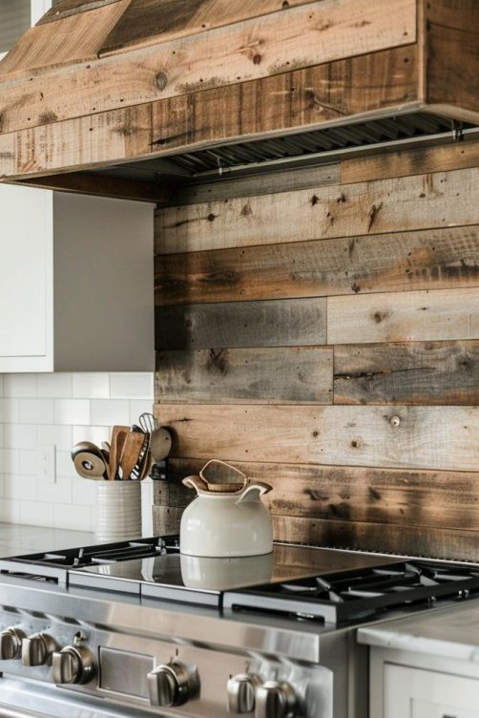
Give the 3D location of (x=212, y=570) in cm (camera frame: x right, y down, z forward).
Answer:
(-6, 43, 242)

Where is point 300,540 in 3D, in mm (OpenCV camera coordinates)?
(150, 450, 2919)

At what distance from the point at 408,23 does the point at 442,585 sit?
40.6 inches

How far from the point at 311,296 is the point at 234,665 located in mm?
1103

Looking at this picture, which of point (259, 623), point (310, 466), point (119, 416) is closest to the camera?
point (259, 623)

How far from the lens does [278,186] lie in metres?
2.97

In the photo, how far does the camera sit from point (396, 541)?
2.72 metres

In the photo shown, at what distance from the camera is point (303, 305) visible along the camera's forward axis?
9.59 ft

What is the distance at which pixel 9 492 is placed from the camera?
12.5 feet

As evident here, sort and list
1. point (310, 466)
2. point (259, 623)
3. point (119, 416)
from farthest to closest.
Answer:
1. point (119, 416)
2. point (310, 466)
3. point (259, 623)

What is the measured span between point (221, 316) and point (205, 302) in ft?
0.24

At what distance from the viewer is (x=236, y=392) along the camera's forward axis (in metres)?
3.08

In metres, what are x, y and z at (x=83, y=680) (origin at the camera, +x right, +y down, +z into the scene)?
(-0.31, 0.63, 2.30)

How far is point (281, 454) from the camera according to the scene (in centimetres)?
297

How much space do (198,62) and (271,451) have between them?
3.48ft

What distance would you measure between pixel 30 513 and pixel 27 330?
2.78 feet

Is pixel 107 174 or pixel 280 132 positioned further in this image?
pixel 107 174

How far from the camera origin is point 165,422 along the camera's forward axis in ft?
10.7

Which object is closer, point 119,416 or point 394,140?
point 394,140

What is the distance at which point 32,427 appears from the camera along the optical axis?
12.3 ft

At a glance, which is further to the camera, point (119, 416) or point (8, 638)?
point (119, 416)

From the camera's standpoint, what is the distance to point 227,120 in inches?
90.5

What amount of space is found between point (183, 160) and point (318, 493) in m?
0.88
